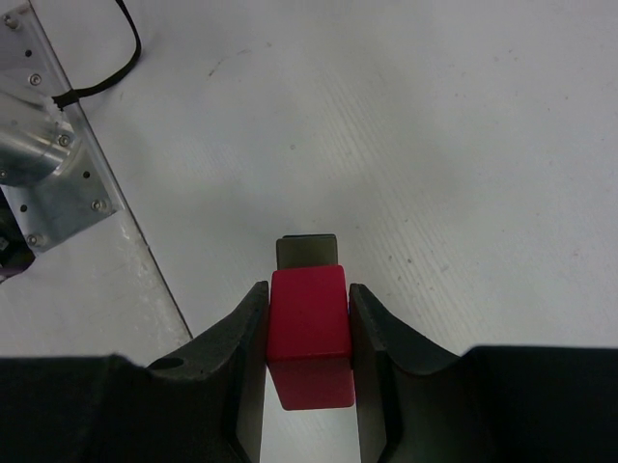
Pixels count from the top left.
[request] i need the depth for the spot at pixel [253, 193]
Answer in a sentence.
[reply] The spot at pixel [253, 193] is at a depth of 31.6 centimetres.
[request] Is the spot at pixel [96, 117] out past 47 centimetres from the camera? (Y/N)
[reply] N.
[request] Camera-to-spot at pixel [358, 214] range? Answer in a sentence.
[reply] Measured from the camera, the spot at pixel [358, 214] is 31.2 centimetres away.
[request] Depth estimate for the spot at pixel [336, 381], please. Answer in a sentence.
[reply] The range from the camera to the spot at pixel [336, 381] is 13.0 centimetres.
[request] Where along the depth axis is the spot at pixel [250, 32], counting from the camera? Answer in a sentence.
[reply] The z-distance from the camera to the spot at pixel [250, 32] is 32.5 centimetres.
